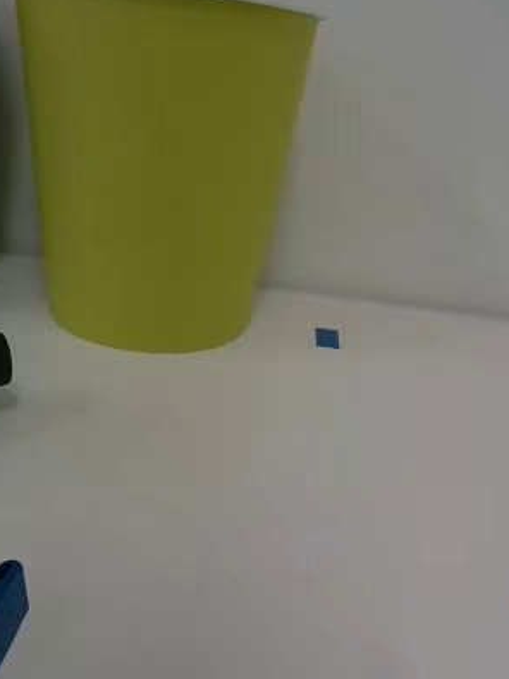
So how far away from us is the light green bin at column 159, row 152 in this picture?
16.3 in.
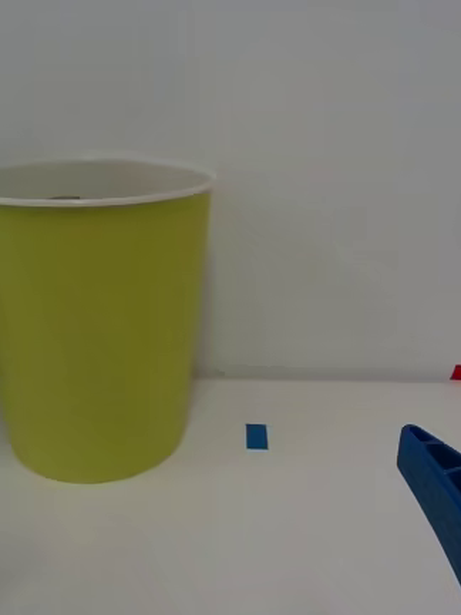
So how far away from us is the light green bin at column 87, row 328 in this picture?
14.6 in.
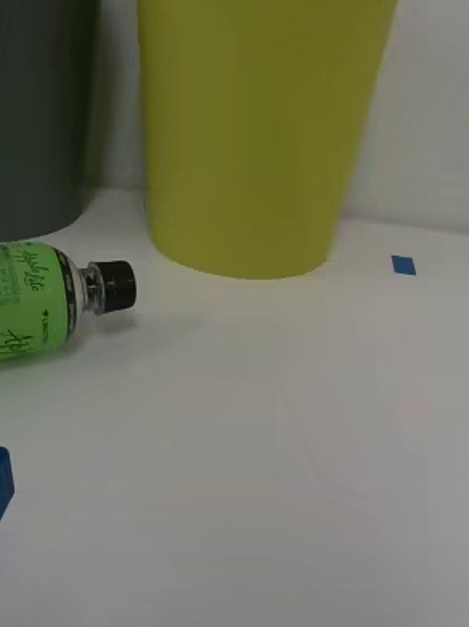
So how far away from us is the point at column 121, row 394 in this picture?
13.8 in.
